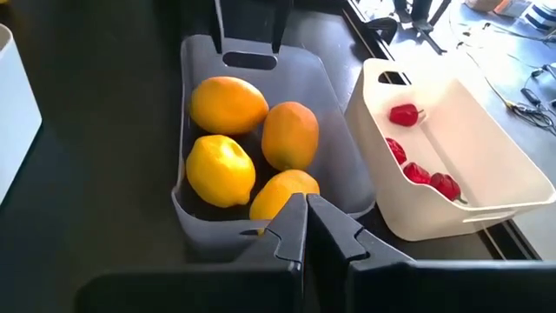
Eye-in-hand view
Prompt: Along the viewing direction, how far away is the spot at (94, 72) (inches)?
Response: Around 12.5 in

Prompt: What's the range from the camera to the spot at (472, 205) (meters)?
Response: Around 0.323 m

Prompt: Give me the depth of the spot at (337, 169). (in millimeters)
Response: Around 253 mm

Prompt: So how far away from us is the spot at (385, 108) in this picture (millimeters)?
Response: Around 386 mm

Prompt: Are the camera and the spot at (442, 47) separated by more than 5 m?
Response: No

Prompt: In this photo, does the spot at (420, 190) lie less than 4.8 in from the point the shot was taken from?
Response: No

